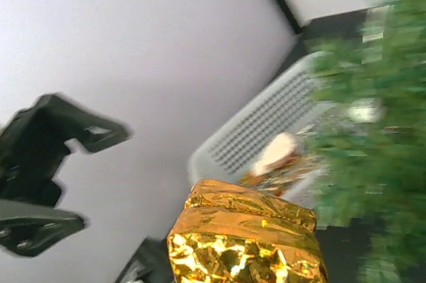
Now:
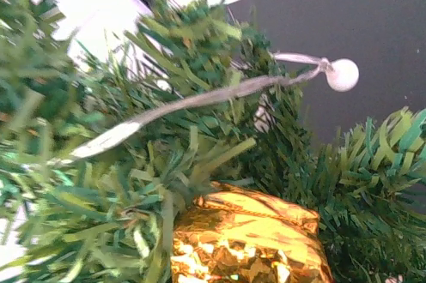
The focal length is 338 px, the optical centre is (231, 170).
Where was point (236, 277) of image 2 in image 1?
moved
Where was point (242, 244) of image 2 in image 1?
moved
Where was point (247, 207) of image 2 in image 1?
moved
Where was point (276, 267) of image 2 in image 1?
moved
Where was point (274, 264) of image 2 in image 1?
moved
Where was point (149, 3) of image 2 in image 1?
[279, 1]
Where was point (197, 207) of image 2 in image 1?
moved
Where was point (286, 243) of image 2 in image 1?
moved
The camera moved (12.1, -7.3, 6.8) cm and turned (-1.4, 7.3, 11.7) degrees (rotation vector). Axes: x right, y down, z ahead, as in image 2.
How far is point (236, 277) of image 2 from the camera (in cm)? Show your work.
In image 1: it moved, so can't triangulate
Depth by eye ≈ 7.0 cm
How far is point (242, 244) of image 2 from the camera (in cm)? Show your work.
In image 1: it moved, so can't triangulate
Depth by eye ≈ 7.0 cm
